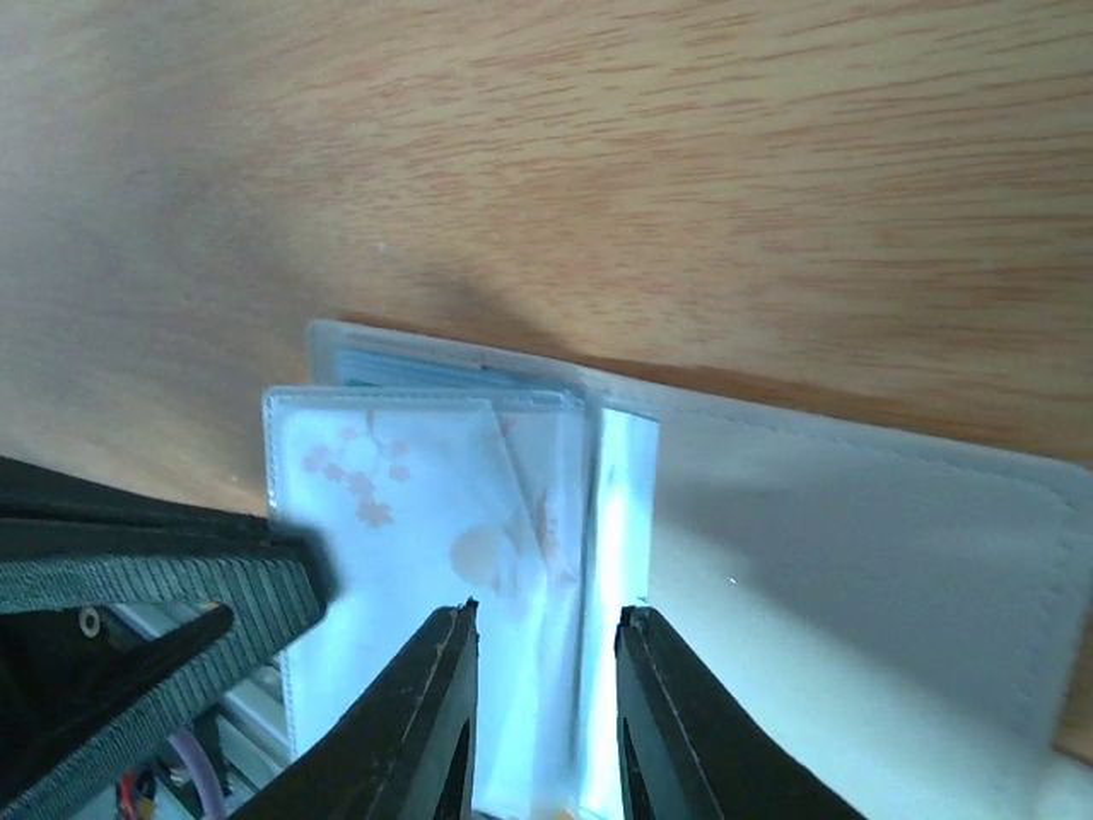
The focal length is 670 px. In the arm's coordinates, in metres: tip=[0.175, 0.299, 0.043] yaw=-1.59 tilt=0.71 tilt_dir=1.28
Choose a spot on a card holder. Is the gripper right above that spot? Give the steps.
Card holder: pixel (878, 585)
Going straight down, the gripper lands at: (666, 555)
Offset right in the image ≈ 0.035 m
Offset up in the image ≈ 0.007 m (as if seen from straight overhead; perspective puts the point's pixel below the landing spot)
Image right, in the arm's axes = (cos(yaw), sin(yaw)) = (cos(-1.59), sin(-1.59)) = (-0.019, -1.000)
Image up, in the arm's axes = (-sin(yaw), cos(yaw)) = (1.000, -0.019)
Move = offset right × image right + offset up × image up = 0.035 × (-0.019, -1.000) + 0.007 × (1.000, -0.019) = (0.006, -0.035) m
Goal = tip + move = (0.175, 0.299) + (0.006, -0.035) = (0.181, 0.264) m
Distance to move = √(0.006² + (-0.035)²) = 0.036 m
Lined up (within 0.02 m)? 0.036 ≥ 0.02, so no
